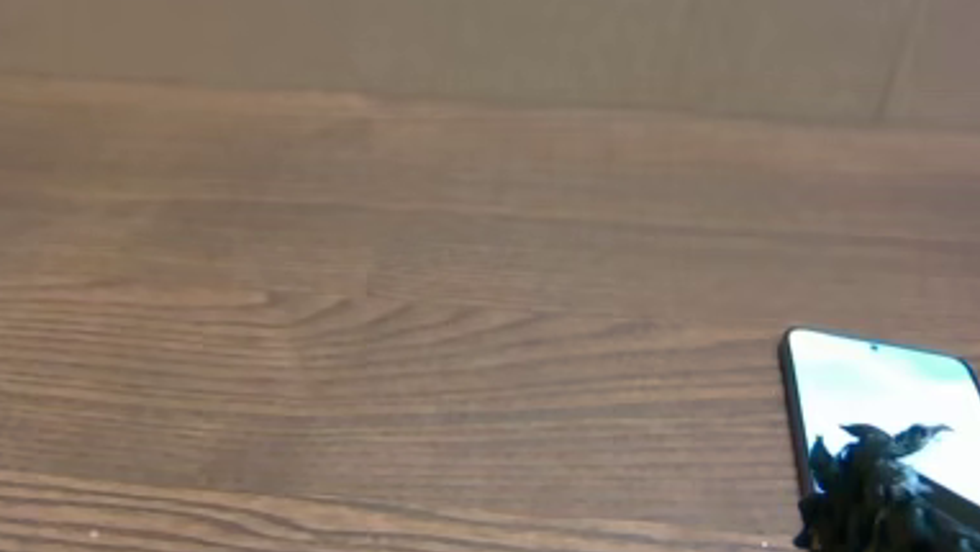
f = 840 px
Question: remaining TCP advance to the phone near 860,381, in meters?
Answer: 0.210 meters more.

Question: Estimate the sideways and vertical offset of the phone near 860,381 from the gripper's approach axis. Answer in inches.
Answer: It's 8.1 inches right and 5.8 inches down in the gripper's frame.

